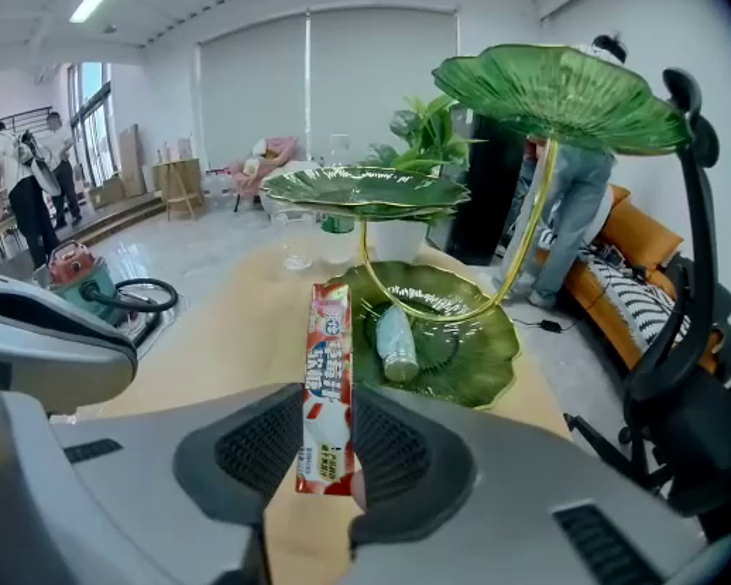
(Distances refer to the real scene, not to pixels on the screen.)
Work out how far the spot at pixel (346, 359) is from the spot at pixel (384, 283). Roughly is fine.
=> About 22cm, straight-line.
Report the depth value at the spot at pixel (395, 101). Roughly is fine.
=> The depth is 200cm.
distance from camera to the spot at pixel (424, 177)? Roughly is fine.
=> 24cm.
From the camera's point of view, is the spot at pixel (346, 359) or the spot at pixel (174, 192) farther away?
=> The spot at pixel (174, 192) is deeper.
